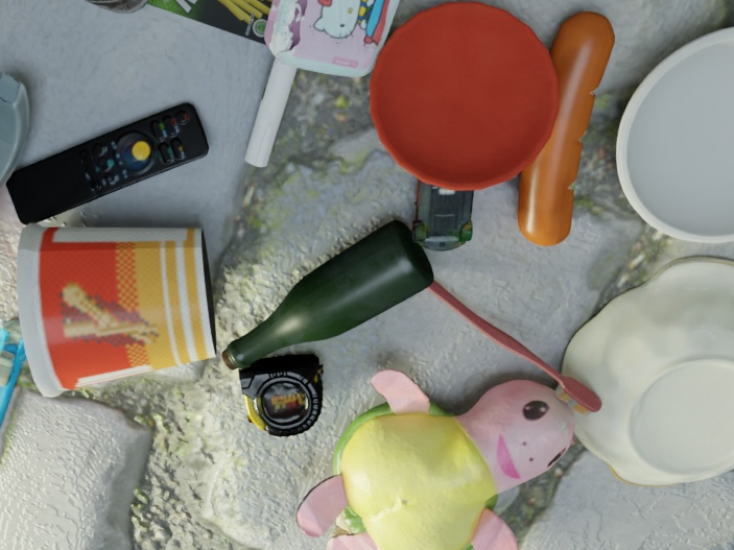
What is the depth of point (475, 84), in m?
0.613
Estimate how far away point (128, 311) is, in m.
0.628
